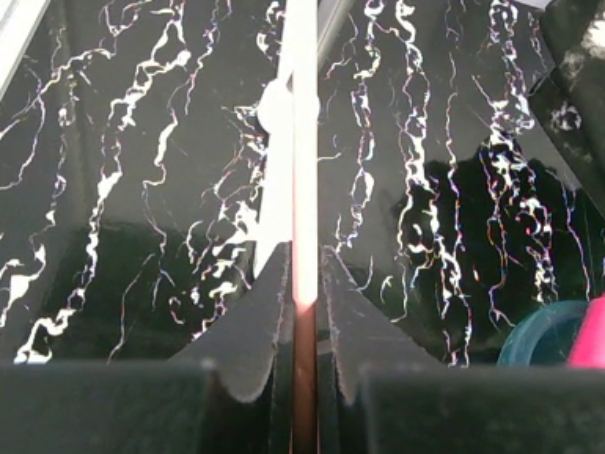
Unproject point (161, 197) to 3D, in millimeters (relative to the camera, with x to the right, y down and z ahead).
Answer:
(-123, -27, 539)

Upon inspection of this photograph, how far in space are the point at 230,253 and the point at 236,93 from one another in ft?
0.570

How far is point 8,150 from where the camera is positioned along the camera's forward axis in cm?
52.4

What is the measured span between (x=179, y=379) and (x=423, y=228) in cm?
56.8

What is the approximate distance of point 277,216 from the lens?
534mm

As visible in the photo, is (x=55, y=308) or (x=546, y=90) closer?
(x=55, y=308)

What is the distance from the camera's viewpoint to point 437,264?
0.575 metres

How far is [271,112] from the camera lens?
0.578 meters

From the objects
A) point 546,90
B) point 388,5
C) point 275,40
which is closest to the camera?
point 546,90

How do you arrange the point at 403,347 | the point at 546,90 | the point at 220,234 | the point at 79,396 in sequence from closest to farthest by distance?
the point at 79,396, the point at 403,347, the point at 220,234, the point at 546,90

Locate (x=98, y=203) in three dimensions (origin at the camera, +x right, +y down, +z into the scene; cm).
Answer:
(-17.3, -2.1, 52.3)

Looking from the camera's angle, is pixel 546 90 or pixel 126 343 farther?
pixel 546 90

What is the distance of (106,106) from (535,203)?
0.441 meters

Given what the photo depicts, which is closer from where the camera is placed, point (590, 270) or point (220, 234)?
point (220, 234)

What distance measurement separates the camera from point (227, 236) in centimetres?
53.7

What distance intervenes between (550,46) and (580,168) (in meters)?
0.117

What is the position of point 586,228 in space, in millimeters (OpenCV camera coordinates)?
(300, 1, 638)

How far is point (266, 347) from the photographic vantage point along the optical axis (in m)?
0.086

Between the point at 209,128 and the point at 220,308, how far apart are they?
178mm

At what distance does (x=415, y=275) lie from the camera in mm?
564

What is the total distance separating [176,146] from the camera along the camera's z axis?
0.564m

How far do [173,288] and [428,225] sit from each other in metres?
0.248

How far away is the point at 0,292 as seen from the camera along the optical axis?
472 millimetres
